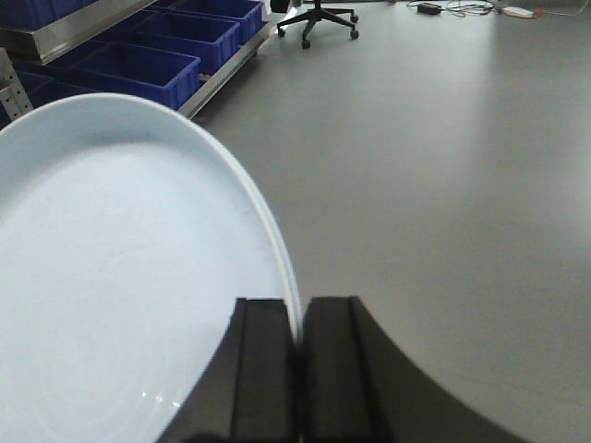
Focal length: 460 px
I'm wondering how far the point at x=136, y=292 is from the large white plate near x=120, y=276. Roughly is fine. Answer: Approximately 1 cm.
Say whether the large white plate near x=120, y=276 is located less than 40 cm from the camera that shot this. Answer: Yes.
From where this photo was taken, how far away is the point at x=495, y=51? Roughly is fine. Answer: Approximately 267 cm.
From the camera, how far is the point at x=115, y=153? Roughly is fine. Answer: Approximately 19 cm.
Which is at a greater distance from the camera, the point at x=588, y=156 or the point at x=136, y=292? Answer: The point at x=588, y=156.
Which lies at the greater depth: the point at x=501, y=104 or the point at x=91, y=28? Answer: The point at x=501, y=104.
